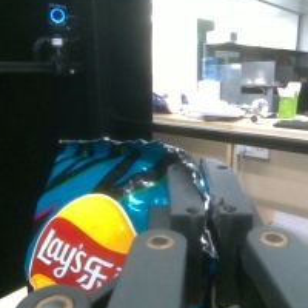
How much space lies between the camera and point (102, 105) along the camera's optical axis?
1520 millimetres

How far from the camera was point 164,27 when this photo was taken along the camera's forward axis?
3.322 metres

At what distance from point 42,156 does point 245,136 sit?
0.857 metres

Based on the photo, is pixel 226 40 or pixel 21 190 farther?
pixel 226 40

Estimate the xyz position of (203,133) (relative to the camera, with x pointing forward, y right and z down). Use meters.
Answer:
(1.310, 0.197, -0.081)

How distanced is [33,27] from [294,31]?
136.61 inches

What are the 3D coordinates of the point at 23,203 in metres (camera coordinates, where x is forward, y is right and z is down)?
(1.433, -0.552, 0.214)

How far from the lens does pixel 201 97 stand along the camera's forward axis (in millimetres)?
2420

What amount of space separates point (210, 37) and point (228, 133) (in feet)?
10.080

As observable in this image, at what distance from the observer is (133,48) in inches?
55.37

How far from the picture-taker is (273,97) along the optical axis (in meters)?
2.016

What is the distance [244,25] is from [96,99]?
3.312m

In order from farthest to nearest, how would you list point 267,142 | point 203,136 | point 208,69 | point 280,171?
point 208,69 > point 280,171 > point 203,136 > point 267,142

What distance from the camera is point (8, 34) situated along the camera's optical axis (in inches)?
51.04

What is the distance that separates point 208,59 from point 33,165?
3025 mm

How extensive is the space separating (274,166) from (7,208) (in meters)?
1.219

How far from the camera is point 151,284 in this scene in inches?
2.34

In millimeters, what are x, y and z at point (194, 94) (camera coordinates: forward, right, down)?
(2447, 300, -431)

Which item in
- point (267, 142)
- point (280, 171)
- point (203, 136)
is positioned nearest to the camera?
point (267, 142)

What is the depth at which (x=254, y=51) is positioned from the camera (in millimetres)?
4097

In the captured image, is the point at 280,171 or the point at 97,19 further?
the point at 280,171

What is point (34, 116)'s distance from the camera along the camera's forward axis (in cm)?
140.9

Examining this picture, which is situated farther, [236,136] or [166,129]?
[166,129]
